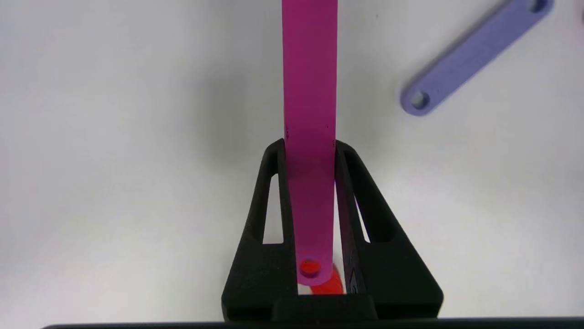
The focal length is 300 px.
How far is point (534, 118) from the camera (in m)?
0.169
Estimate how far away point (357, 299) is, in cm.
5.9
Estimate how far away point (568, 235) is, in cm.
18.7
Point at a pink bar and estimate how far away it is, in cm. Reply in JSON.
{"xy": [309, 15], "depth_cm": 10.2}
